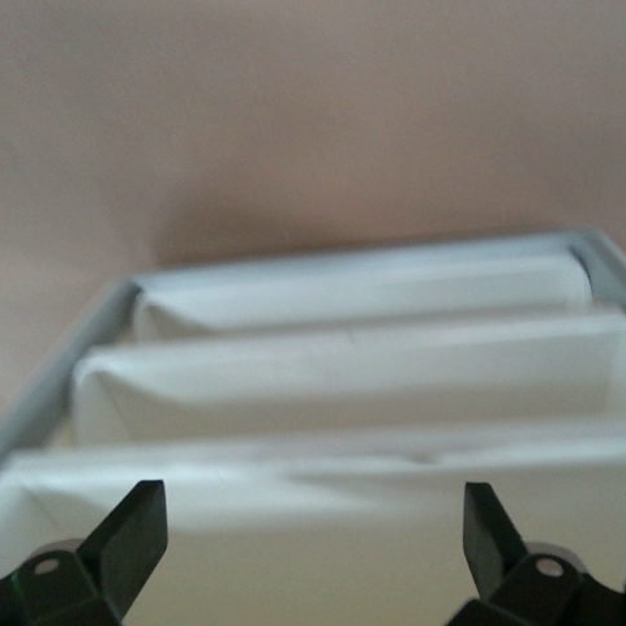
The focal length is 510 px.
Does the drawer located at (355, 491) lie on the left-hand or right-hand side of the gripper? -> right
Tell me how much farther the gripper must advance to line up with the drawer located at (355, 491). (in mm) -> 14
